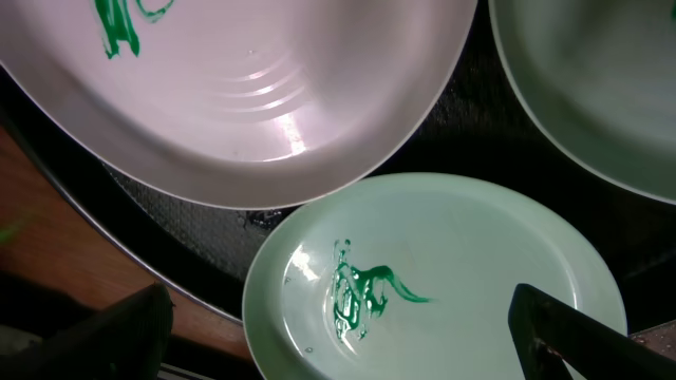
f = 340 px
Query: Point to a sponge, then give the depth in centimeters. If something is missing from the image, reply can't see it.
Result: can't see it
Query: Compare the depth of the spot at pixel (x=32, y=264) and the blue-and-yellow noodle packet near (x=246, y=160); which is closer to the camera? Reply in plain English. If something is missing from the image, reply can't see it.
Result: can't see it
Query: Measure the straight-line distance from the white plate near (x=244, y=96) to the spot at pixel (x=285, y=232). Use centimeters. Round it. Reply in plain English. If something is missing from the image, reply can't see it.
Result: approx 7cm
Query: depth from camera for the tray near (x=158, y=206)
Use centimeters. Round it. Reply in plain English. If something is missing from the image, reply can't see it.
Result: The camera is 20cm from the tray near (x=158, y=206).
Query: Is a mint plate in the frame? Answer yes or no.
Result: Yes
